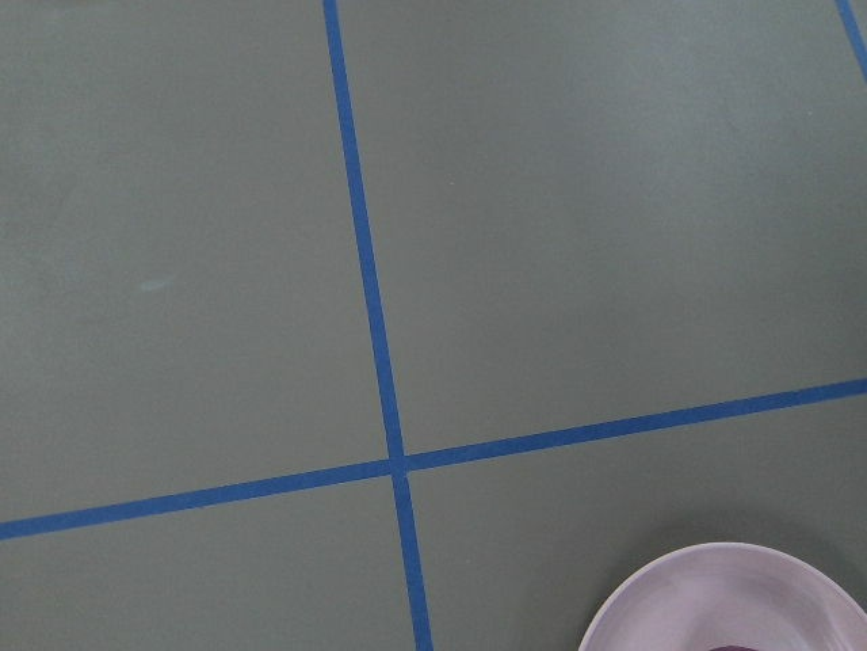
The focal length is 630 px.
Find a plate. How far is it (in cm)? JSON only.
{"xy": [714, 596], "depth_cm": 38.2}
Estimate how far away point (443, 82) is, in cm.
46.4
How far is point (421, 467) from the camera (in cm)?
40.1
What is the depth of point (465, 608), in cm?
38.4
